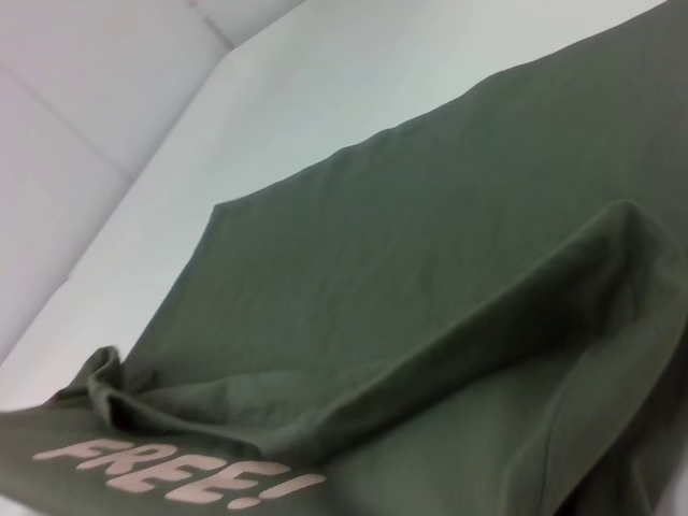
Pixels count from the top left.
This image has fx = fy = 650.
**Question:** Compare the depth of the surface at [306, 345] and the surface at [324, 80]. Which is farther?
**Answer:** The surface at [324, 80]

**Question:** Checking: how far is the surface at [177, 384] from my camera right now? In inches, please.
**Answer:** 20.0 in

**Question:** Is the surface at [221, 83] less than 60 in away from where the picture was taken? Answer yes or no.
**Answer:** Yes

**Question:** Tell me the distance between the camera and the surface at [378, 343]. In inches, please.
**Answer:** 15.3 in

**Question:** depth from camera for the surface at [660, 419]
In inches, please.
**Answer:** 9.7 in

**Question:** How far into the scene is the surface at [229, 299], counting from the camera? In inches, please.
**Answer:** 22.2 in

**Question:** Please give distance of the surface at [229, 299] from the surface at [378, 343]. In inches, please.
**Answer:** 8.5 in

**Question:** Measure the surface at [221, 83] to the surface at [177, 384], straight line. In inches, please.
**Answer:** 31.5 in

